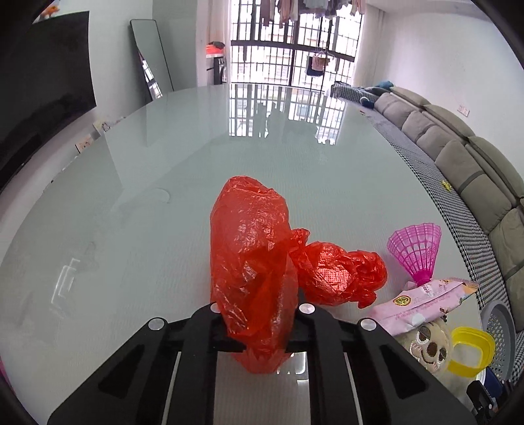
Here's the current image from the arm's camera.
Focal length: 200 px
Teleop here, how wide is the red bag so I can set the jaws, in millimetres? 40 mm
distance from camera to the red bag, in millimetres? 80 mm
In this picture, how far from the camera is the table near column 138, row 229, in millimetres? 209 mm
